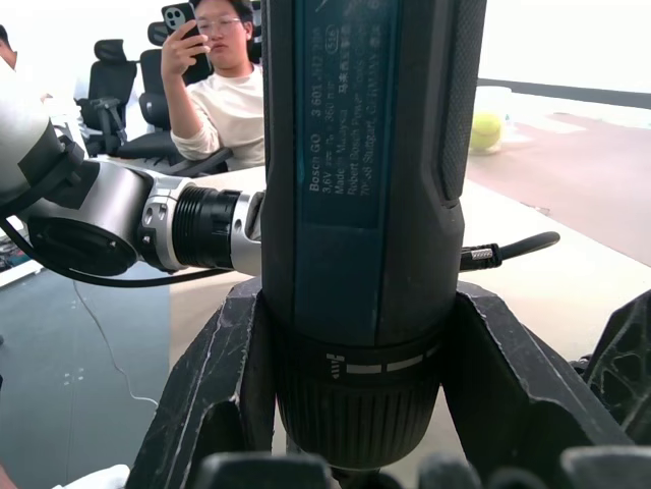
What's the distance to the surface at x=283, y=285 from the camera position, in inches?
approx. 2.8 inches
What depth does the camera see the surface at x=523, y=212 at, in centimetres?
approx. 43.2 centimetres
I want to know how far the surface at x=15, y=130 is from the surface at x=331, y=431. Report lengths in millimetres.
approx. 230 millimetres
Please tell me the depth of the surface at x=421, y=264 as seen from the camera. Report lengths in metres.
approx. 0.066 metres
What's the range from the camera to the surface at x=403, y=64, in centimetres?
approx. 5.7 centimetres
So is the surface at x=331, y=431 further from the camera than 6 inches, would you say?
no
